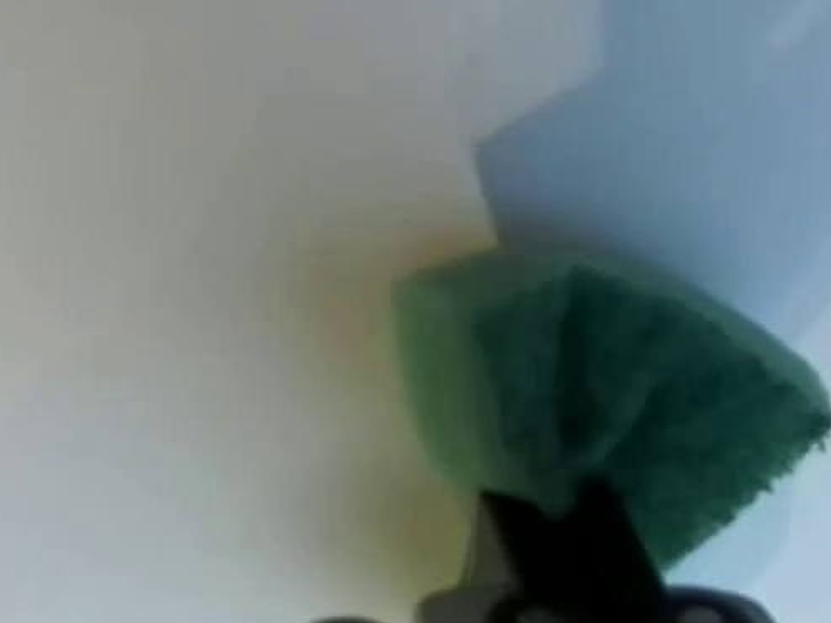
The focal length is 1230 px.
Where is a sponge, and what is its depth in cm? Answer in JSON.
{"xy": [662, 387], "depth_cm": 15.7}
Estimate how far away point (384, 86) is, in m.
0.166
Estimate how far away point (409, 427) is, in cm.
19.2
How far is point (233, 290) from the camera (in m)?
0.178
